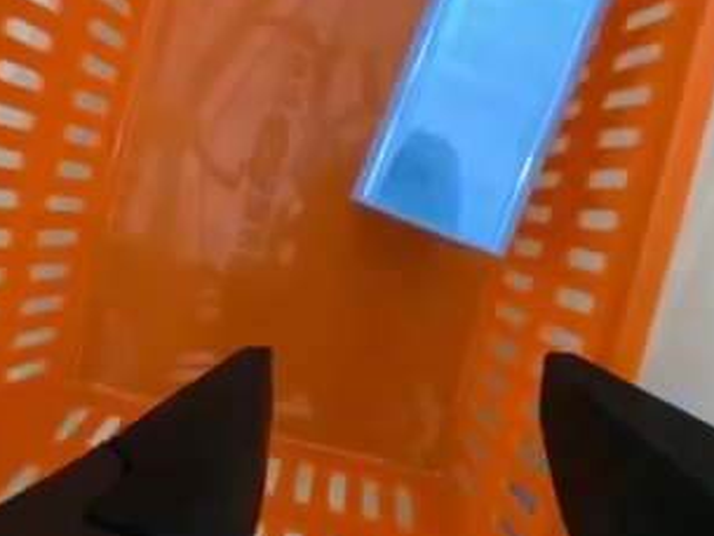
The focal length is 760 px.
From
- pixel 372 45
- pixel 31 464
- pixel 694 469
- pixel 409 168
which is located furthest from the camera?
pixel 372 45

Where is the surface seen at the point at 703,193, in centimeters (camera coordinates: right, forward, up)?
(7.6, 17.0, 1.6)

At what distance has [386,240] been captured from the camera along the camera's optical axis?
0.550ft

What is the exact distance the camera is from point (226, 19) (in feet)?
0.54

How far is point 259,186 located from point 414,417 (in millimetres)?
61

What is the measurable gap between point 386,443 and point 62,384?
7.2 centimetres

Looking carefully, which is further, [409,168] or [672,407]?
[409,168]

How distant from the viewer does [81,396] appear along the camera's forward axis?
0.17m

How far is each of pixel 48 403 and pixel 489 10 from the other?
0.383 feet

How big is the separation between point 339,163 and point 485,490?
74 mm

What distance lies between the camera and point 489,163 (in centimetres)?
12.1

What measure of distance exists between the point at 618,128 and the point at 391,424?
81 mm

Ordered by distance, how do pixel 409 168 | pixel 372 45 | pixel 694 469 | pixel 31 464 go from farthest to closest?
pixel 372 45, pixel 31 464, pixel 409 168, pixel 694 469

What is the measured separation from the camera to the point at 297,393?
0.17m

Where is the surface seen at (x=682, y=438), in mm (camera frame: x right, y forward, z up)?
(33, 78, -17)

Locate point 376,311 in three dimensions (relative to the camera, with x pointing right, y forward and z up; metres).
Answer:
(0.004, 0.169, -0.010)

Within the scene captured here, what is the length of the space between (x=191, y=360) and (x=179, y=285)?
1.7cm

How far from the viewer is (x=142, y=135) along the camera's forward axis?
164 millimetres

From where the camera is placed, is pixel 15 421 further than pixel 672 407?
Yes

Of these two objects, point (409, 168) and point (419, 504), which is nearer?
point (409, 168)

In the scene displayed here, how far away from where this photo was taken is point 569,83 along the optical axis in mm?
121

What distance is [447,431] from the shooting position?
170mm

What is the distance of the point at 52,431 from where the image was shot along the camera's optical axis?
15.3 centimetres
